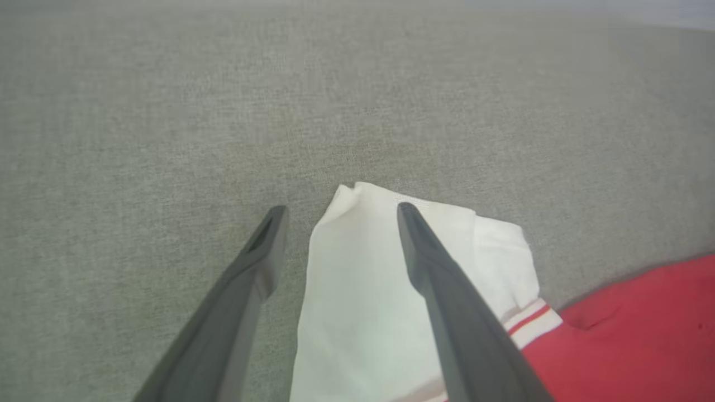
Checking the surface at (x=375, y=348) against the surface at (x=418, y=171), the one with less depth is the surface at (x=375, y=348).
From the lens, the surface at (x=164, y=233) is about 14.1 cm away.
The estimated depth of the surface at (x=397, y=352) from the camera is 14.9 cm.
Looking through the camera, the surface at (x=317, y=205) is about 15.9 cm away.
